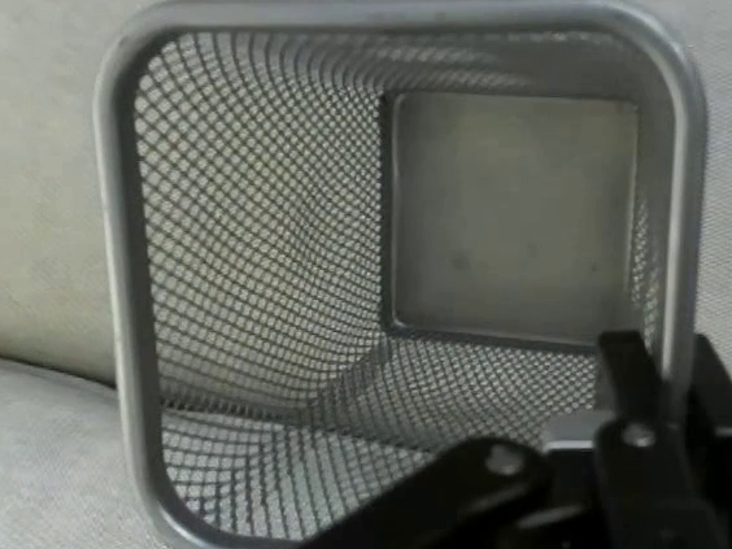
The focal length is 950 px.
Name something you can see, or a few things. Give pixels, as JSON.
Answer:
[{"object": "pen holder", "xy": [406, 252]}]

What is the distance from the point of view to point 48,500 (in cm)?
35.5

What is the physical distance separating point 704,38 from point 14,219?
10.89 inches

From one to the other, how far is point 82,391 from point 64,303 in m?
0.04

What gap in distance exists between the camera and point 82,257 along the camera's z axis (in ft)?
1.31

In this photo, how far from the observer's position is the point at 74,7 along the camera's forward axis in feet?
1.26

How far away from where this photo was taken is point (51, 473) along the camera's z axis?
1.192 ft

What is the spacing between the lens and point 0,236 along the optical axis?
0.41 metres

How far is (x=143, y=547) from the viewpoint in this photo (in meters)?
0.34

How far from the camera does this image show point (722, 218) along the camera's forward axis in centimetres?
32.6

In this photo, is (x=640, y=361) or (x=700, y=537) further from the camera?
(x=640, y=361)

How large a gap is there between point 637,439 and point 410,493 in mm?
33

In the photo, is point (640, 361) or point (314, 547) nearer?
point (314, 547)

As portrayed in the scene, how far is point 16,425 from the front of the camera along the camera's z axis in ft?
1.26

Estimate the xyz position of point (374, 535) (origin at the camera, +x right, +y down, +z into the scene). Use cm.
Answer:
(0.1, 2.9, 10.5)

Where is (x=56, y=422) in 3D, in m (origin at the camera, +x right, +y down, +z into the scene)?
(-0.117, 0.057, 0.383)

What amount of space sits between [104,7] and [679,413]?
31.1cm
